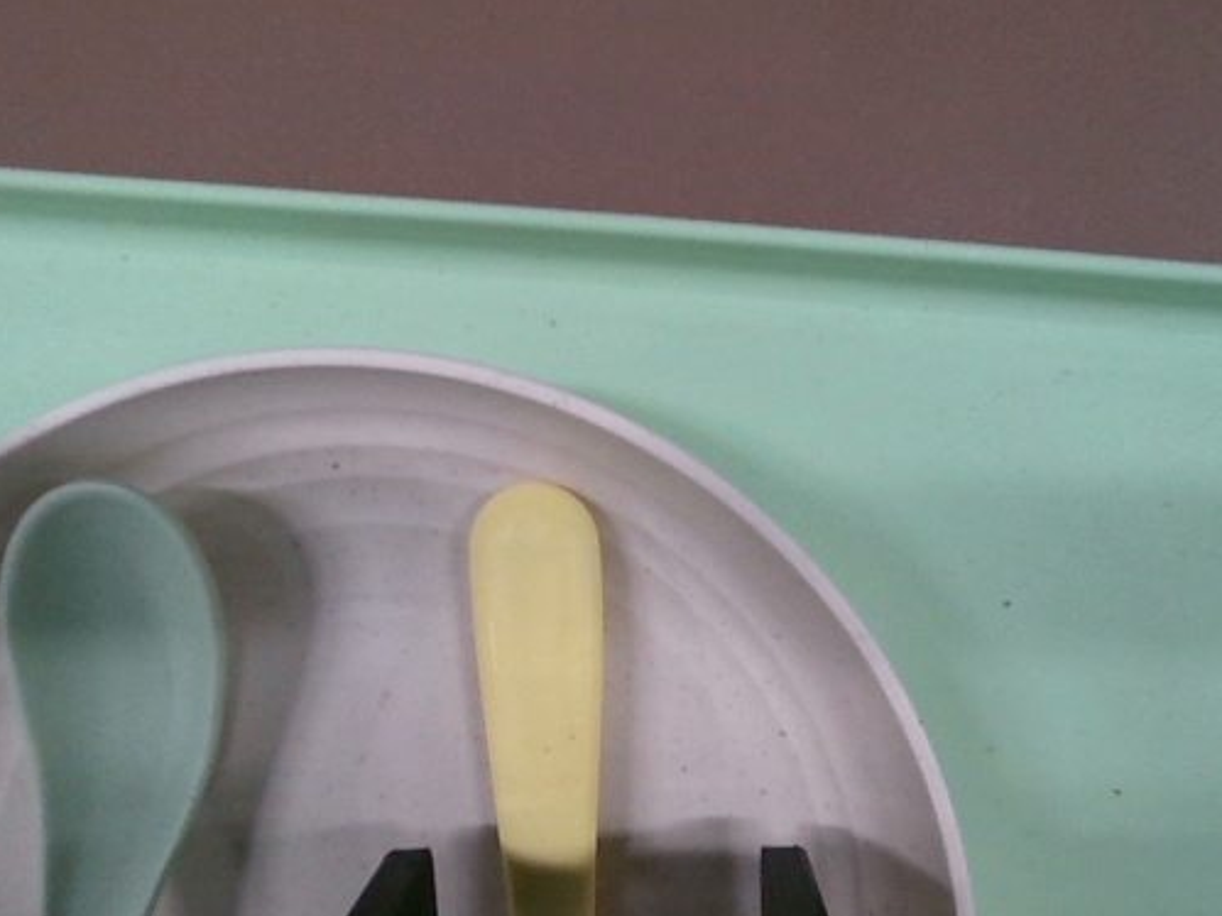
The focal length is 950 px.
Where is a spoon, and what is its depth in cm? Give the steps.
Pixel: (111, 628)
Endpoints: (33, 748), (216, 730)
Span in pixels = √((216 - 33)² + (748 - 730)²) = 184 px
True span ≈ 3.1 cm
Depth = focal length · true span / span in pixels = 950 · 3.1 / 184 = 16.0 cm
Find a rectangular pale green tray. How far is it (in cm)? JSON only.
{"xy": [1120, 500], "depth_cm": 17.0}
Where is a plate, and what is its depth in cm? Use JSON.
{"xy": [329, 476], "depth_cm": 16.4}
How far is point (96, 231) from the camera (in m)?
0.169
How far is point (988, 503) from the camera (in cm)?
17.0
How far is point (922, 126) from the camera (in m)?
0.170
